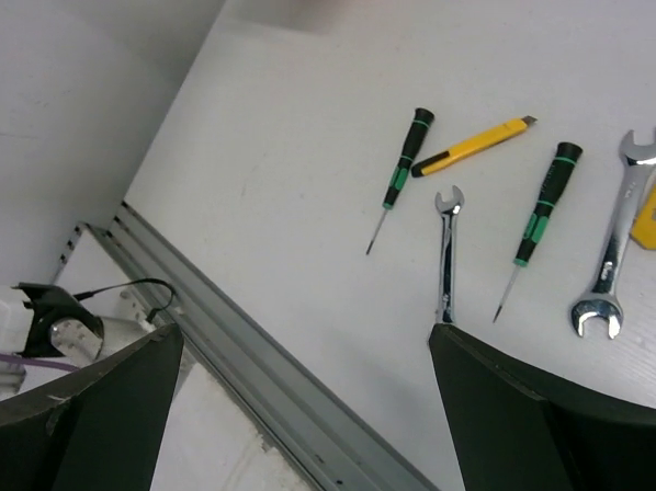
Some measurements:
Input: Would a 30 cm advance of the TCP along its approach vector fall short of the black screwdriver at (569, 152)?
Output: no
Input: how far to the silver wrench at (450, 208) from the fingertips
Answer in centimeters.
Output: Close to 27.4 cm.
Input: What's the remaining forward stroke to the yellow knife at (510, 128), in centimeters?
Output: About 24.4 cm, forward only.
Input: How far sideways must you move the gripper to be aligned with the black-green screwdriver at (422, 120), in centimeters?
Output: From here, 11.1 cm to the right.
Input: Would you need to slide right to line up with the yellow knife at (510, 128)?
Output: yes
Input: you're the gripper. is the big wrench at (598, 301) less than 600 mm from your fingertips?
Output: yes
